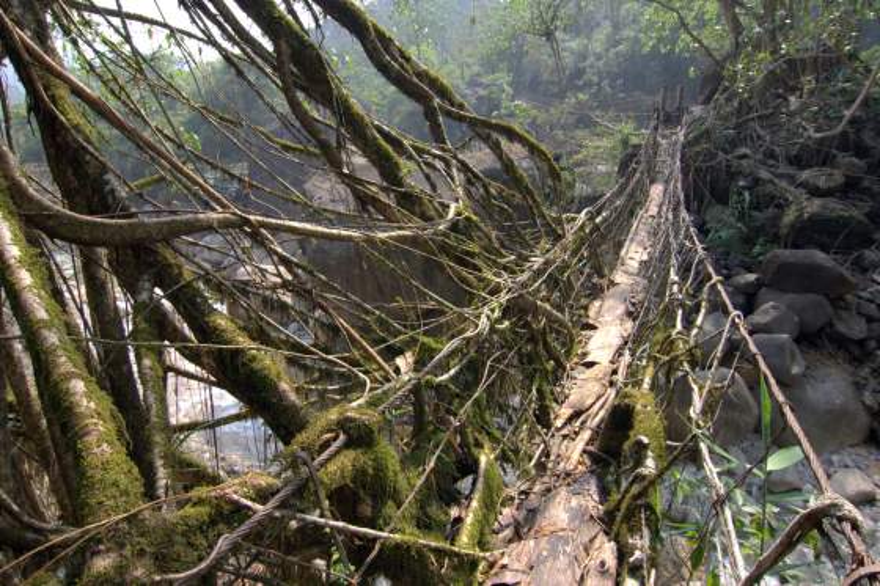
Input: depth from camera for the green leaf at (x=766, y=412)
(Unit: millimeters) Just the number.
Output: 1905
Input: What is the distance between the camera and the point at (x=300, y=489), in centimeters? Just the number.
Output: 169.8
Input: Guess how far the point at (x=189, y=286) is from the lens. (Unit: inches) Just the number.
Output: 92.6
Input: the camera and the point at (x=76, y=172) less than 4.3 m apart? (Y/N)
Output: Y
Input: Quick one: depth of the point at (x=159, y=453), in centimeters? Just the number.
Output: 193.8
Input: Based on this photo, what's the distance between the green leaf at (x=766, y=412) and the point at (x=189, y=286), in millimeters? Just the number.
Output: 1833
